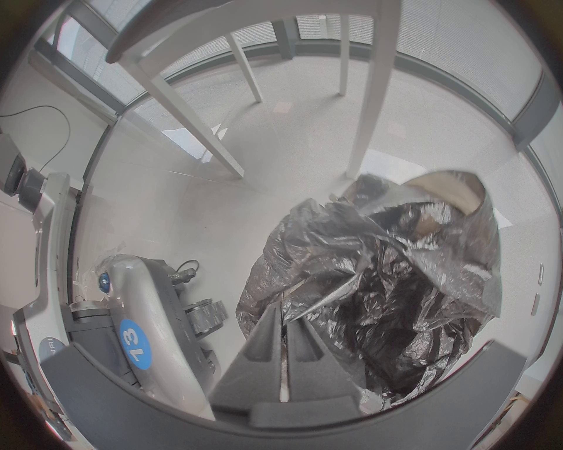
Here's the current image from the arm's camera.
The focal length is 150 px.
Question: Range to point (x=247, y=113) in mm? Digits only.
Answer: 521

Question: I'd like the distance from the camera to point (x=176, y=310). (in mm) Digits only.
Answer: 232

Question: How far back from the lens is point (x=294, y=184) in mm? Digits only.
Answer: 407

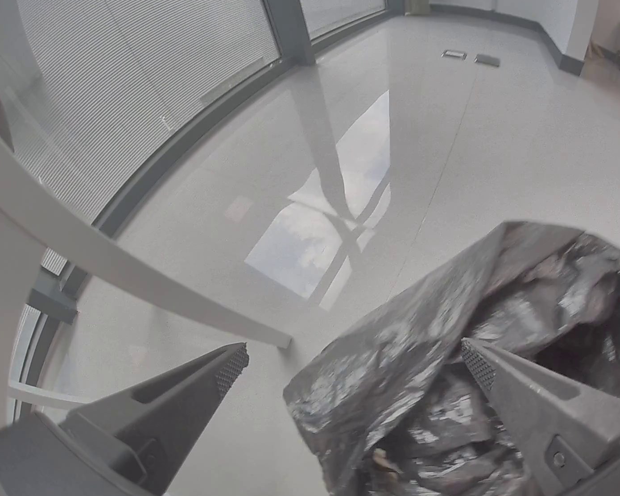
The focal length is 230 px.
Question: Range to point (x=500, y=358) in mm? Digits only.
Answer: 65

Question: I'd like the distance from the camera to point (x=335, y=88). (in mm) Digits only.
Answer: 777

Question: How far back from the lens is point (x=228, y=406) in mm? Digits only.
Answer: 357

